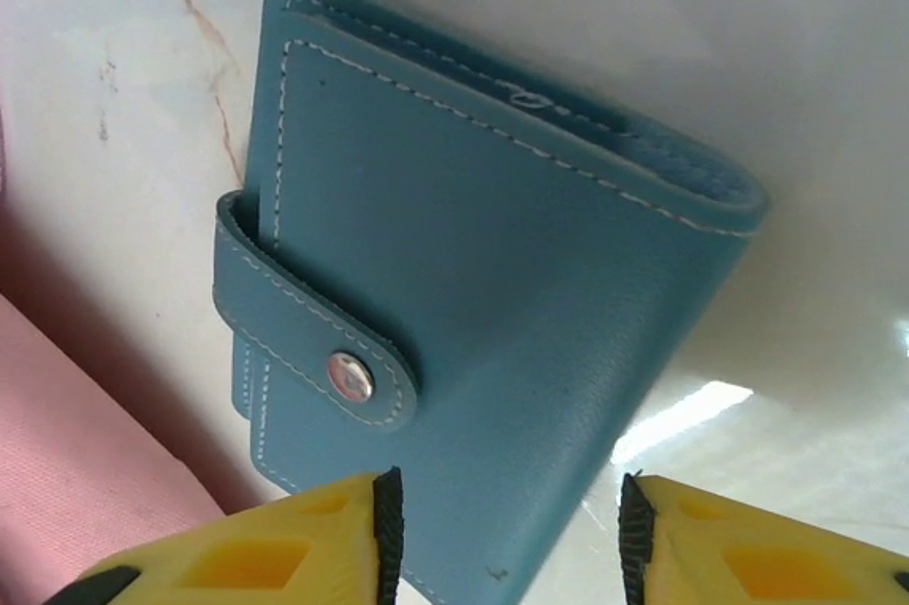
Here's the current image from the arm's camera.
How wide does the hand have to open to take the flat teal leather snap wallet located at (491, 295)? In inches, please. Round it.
3
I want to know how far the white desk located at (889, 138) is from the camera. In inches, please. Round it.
3
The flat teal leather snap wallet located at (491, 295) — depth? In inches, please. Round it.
3
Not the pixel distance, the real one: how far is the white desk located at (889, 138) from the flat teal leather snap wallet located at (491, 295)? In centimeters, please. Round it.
5
